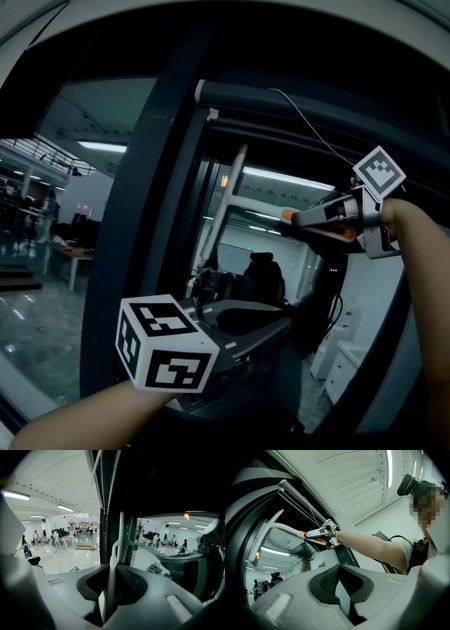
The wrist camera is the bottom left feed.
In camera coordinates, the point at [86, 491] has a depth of 132.8 cm.
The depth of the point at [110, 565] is 10.6 cm.
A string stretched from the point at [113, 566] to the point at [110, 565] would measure 0.7 cm.
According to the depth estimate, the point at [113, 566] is 10.5 cm from the camera.
